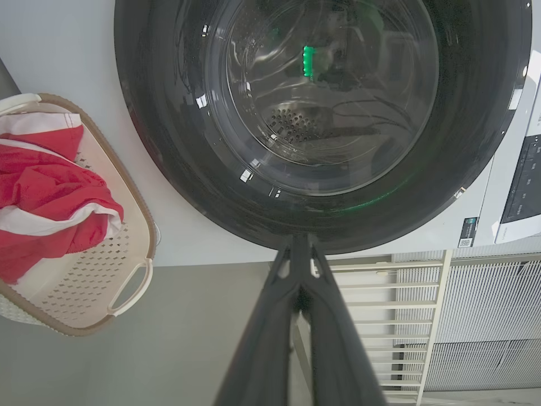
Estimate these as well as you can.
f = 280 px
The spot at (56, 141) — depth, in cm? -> approximately 39.3cm
